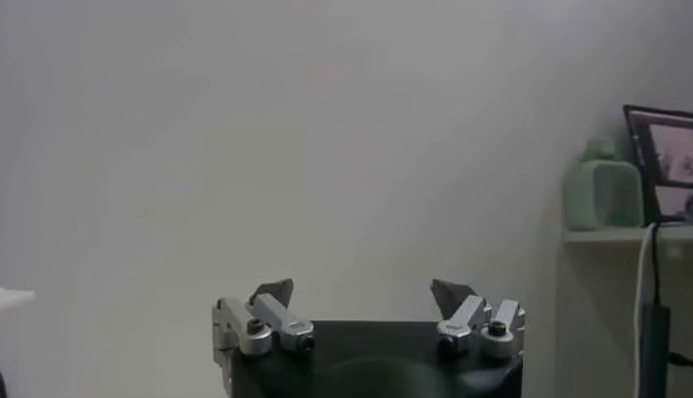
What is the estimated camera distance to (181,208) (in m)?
0.545

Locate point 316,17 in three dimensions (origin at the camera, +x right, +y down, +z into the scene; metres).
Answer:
(-0.050, -0.305, 0.610)

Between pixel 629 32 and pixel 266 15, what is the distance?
746 mm

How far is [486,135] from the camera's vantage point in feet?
2.188

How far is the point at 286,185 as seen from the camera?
58.0cm

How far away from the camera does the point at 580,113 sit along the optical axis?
0.717 metres

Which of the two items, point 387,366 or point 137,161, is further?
point 137,161

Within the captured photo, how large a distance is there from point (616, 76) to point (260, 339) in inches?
35.45

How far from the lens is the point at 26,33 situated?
52.2 centimetres

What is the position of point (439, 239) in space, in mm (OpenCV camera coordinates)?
(161, 70, 629)

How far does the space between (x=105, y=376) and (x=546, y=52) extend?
928mm

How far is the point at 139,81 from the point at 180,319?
0.361 metres

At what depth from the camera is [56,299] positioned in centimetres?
49.9

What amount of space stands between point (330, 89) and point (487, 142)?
0.301m

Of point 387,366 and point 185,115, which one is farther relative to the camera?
point 185,115

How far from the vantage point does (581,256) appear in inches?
27.01

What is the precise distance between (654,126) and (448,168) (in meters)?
0.448

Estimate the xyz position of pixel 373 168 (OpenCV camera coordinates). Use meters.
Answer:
(0.045, -0.051, 0.614)

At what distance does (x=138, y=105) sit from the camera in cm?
54.6

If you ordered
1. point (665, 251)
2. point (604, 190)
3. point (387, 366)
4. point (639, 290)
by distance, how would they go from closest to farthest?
1. point (387, 366)
2. point (639, 290)
3. point (665, 251)
4. point (604, 190)

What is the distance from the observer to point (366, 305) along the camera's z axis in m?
0.590

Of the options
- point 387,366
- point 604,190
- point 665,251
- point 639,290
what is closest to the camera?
point 387,366
